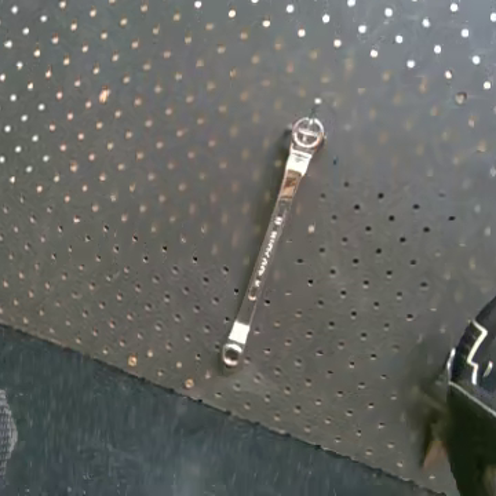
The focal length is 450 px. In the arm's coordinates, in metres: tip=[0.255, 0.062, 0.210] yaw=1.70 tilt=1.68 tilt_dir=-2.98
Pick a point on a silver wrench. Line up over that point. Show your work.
Silver wrench: at (306, 132)
Going straight down, the gripper lands: below the picture
Offset right in the picture ~ 0.036 m
Offset up in the picture ~ 0.248 m
Picture right, in the arm's axes = (cos(yaw), sin(yaw)) = (cos(1.70), sin(1.70)) = (-0.129, 0.992)
Picture up, in the arm's axes = (-sin(yaw), cos(yaw)) = (-0.992, -0.129)
Move = offset right * picture right + offset up * picture up = 0.036 * (-0.129, 0.992) + 0.248 * (-0.992, -0.129) = (-0.251, 0.004) m
Target = tip + move = (0.255, 0.062) + (-0.251, 0.004) = (0.004, 0.066) m
Distance to move = sqrt((-0.251)**2 + 0.004**2) = 0.251 m
Lined up to begin with (within 0.02 m)? 0.251 >= 0.02, so no
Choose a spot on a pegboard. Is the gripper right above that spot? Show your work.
Pegboard: at (481, 188)
Going straight down, the gripper lands: below the picture
Offset right in the picture ~ 0.162 m
Offset up in the picture ~ 0.237 m
Picture right, in the arm's axes = (cos(yaw), sin(yaw)) = (cos(1.70), sin(1.70)) = (-0.129, 0.992)
Picture up, in the arm's axes = (-sin(yaw), cos(yaw)) = (-0.992, -0.129)
Move = offset right * picture right + offset up * picture up = 0.162 * (-0.129, 0.992) + 0.237 * (-0.992, -0.129) = (-0.256, 0.130) m
Target = tip + move = (0.255, 0.062) + (-0.256, 0.130) = (-0.001, 0.192) m
Distance to move = sqrt((-0.256)**2 + 0.130**2) = 0.287 m
Lined up (within 0.02 m)? 0.287 >= 0.02, so no
